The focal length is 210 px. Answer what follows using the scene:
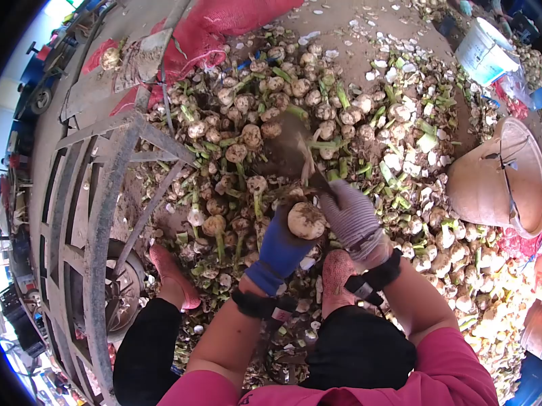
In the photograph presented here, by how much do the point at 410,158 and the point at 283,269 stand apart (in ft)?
1.562

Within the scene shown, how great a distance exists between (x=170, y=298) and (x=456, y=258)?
2.488ft

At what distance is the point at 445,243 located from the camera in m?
0.383

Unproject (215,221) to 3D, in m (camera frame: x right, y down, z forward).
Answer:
(-0.143, 0.048, 0.522)

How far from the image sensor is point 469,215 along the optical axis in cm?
36.4

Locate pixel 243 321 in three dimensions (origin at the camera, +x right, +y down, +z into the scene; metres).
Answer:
(-0.045, 0.177, 0.276)

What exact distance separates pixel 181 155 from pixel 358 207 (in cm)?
42.3

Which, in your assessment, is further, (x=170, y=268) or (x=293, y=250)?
(x=170, y=268)

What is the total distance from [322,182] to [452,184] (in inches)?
17.46

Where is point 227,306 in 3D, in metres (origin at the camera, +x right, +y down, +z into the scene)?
(-0.071, 0.160, 0.292)

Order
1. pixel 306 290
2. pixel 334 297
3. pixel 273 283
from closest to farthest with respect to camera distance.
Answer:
pixel 273 283 → pixel 334 297 → pixel 306 290

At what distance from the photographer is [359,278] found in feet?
0.946

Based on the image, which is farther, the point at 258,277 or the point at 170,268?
the point at 170,268

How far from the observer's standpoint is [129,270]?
555 millimetres

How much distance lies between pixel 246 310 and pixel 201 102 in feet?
2.110

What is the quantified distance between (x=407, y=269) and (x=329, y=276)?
253 mm

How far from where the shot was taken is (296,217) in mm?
304

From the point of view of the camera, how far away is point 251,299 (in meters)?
0.287

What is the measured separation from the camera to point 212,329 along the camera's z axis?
0.268m

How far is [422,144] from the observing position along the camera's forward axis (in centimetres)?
46.2

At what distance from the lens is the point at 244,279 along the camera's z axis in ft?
1.006

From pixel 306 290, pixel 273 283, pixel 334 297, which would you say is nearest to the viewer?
pixel 273 283
